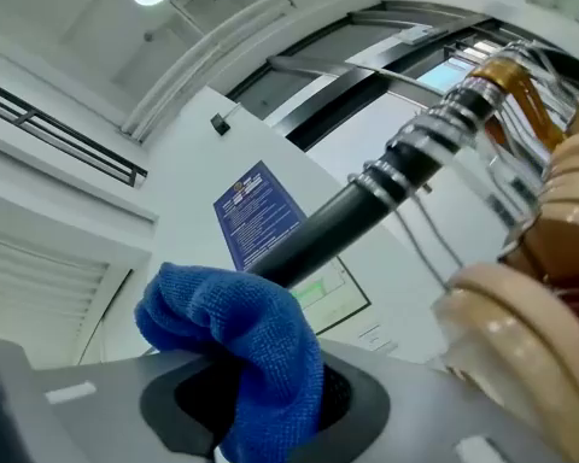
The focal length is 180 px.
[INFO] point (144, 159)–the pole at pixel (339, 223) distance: 304.7 cm
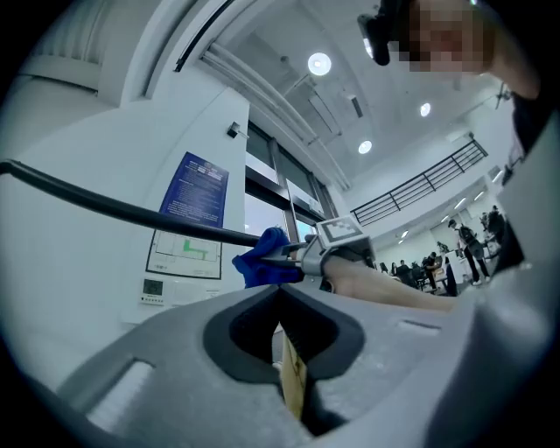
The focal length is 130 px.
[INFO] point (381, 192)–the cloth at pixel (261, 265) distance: 554.6 cm
